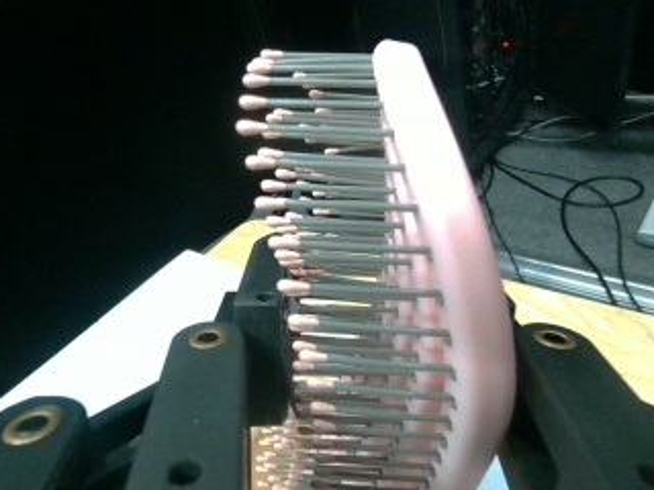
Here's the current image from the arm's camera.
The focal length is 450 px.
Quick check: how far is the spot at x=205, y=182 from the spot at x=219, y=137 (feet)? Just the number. 0.5
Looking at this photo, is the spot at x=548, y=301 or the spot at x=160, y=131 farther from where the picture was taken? spot at x=160, y=131
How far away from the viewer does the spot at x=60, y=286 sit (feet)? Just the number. 3.4
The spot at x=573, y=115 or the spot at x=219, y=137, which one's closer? spot at x=219, y=137
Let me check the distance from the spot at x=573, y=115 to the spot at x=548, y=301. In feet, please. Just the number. 5.1
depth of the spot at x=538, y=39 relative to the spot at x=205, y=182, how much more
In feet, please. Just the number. 1.1
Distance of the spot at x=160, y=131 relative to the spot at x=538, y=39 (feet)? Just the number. 4.5
